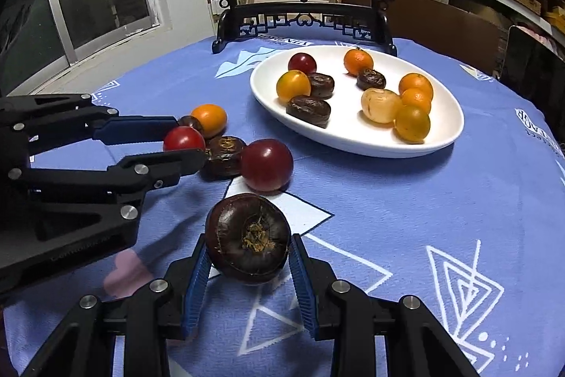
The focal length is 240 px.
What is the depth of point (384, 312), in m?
0.067
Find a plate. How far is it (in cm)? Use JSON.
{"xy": [347, 108], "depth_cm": 24.6}
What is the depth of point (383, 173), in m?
0.186
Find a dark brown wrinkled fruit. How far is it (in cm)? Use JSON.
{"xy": [248, 233], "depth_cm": 10.6}
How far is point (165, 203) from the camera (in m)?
0.190
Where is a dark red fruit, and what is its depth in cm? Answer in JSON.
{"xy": [303, 62], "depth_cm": 27.5}
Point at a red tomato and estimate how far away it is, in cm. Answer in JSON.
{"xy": [184, 137], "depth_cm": 14.8}
